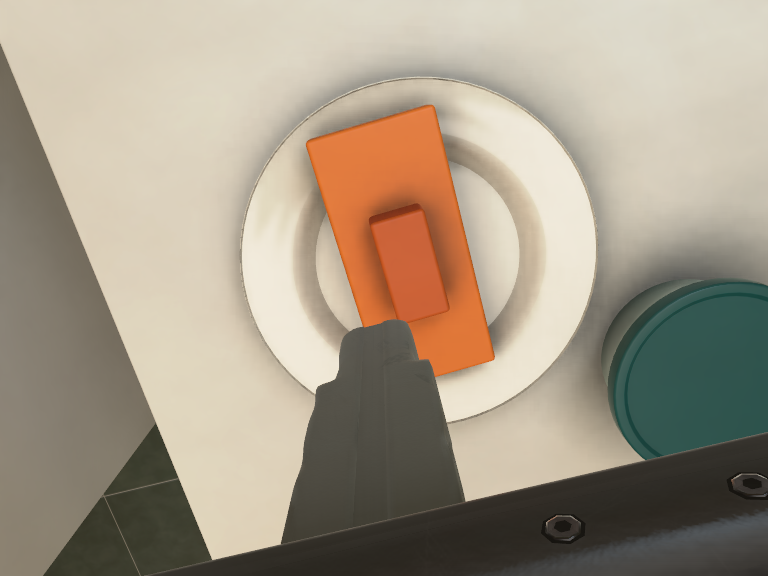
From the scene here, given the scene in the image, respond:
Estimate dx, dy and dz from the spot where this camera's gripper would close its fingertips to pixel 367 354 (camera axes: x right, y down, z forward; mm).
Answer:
(-4, -4, -26)

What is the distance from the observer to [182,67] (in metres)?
0.281

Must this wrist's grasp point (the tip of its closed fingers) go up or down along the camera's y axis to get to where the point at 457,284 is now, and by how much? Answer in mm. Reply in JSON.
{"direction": "up", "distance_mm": 24}

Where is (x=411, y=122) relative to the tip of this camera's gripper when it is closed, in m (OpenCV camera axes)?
(0.012, -0.096, 0.072)

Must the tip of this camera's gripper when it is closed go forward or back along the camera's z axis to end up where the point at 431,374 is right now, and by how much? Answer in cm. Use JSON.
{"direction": "back", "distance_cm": 4.7}

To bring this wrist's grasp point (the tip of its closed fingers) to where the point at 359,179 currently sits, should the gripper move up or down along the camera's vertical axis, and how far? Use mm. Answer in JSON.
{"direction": "up", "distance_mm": 72}

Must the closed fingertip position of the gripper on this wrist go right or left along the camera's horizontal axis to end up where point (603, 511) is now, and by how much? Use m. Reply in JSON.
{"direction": "right", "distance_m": 0.025}

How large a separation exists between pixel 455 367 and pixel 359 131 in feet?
0.412

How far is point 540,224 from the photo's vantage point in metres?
0.290

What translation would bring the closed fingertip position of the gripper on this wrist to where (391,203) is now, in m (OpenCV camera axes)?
(0.004, -0.061, 0.083)

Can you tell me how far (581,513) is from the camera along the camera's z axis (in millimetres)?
65

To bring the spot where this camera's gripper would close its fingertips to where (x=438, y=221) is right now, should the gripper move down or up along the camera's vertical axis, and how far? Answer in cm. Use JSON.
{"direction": "up", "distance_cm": 5.4}

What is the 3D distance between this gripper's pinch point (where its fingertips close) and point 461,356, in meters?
0.116

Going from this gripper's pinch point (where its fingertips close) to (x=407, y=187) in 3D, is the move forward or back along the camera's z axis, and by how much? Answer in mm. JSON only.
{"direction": "forward", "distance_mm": 81}

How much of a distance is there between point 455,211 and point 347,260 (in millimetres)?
56

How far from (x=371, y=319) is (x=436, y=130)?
94 millimetres

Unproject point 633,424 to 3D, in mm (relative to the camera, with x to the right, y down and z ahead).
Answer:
(124, 68, 288)

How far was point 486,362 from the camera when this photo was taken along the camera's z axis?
11.65 inches

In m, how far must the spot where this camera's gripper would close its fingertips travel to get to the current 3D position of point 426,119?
0.123

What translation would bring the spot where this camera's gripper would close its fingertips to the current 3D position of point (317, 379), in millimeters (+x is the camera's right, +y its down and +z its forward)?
(-35, 26, 124)
